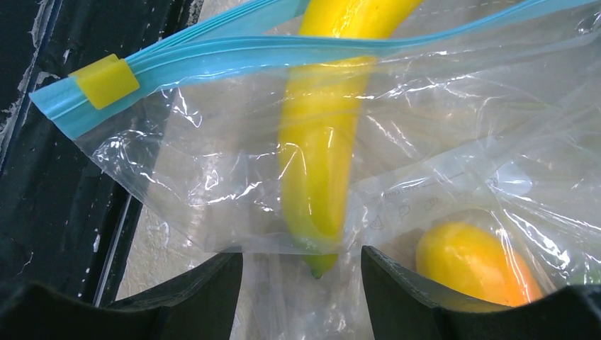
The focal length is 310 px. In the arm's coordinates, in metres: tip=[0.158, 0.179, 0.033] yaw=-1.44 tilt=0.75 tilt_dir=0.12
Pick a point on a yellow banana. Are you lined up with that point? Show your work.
Yellow banana: at (326, 85)
Going straight down, the gripper lands at: (301, 249)
Offset right in the picture ≈ 0.010 m
Offset up in the picture ≈ 0.072 m
Picture right, in the arm's axes = (cos(yaw), sin(yaw)) = (cos(-1.44), sin(-1.44)) = (0.130, -0.991)
Picture up, in the arm's axes = (-sin(yaw), cos(yaw)) = (0.991, 0.130)
Move = offset right * picture right + offset up * picture up = 0.010 * (0.130, -0.991) + 0.072 * (0.991, 0.130) = (0.073, -0.001) m
New position = tip + move = (0.158, 0.179) + (0.073, -0.001) = (0.231, 0.178) m
Length of the move = sqrt(0.073^2 + (-0.001)^2) = 0.073 m
Lined up (within 0.02 m)? 0.073 >= 0.02, so no
